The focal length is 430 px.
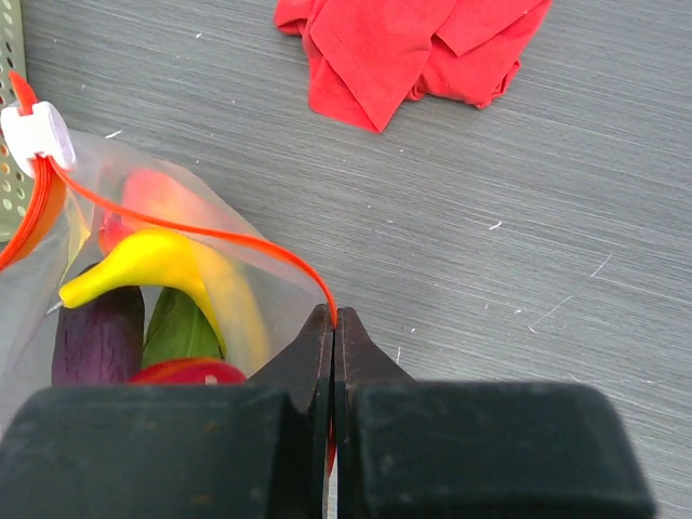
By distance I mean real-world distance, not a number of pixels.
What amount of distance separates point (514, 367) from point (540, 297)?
0.060m

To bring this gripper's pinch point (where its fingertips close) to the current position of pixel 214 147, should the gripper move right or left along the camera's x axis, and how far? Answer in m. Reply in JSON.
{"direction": "left", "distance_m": 0.107}

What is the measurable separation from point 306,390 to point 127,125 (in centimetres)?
37.4

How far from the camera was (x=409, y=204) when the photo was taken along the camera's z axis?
1.173 feet

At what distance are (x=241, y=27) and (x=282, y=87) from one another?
0.073 metres

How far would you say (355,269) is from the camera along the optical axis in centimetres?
34.7

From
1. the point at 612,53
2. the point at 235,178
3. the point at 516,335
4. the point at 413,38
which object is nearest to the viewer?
the point at 413,38

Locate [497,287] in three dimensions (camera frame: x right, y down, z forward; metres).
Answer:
(0.128, 0.018, 0.345)

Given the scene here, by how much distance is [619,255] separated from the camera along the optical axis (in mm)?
350

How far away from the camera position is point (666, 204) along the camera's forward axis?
35.8 centimetres

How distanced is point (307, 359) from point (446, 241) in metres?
0.276

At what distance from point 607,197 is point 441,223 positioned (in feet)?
0.476

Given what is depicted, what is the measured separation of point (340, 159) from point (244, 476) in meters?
0.350

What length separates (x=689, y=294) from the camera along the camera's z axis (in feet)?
1.127

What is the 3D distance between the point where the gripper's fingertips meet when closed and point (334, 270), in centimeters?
19.8

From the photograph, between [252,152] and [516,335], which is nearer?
[516,335]

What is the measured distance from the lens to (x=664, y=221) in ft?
1.165

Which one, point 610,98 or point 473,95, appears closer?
point 473,95

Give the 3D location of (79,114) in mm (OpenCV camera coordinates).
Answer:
(-231, -133, 372)

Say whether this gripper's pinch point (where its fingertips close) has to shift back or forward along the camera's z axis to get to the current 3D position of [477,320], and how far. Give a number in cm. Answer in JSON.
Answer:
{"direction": "forward", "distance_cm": 19.0}

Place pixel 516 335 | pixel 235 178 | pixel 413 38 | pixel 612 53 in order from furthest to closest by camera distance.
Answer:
pixel 612 53, pixel 235 178, pixel 516 335, pixel 413 38

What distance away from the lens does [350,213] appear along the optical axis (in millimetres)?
356

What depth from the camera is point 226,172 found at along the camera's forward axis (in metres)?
0.363

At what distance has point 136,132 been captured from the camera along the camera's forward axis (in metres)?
0.369

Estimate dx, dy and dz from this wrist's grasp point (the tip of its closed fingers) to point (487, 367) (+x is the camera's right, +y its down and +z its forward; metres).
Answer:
(0.118, 0.063, 0.183)

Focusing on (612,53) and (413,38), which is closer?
(413,38)

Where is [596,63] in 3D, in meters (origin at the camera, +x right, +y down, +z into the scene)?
(0.233, -0.183, 0.383)
